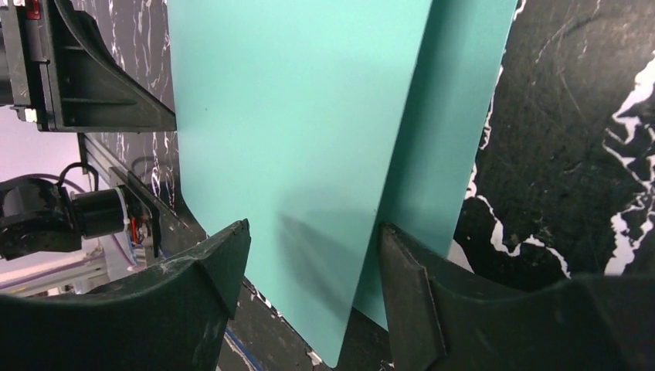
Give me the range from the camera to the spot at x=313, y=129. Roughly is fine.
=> 17 cm
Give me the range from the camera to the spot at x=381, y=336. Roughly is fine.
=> 17 cm
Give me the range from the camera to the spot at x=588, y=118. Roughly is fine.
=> 10 cm
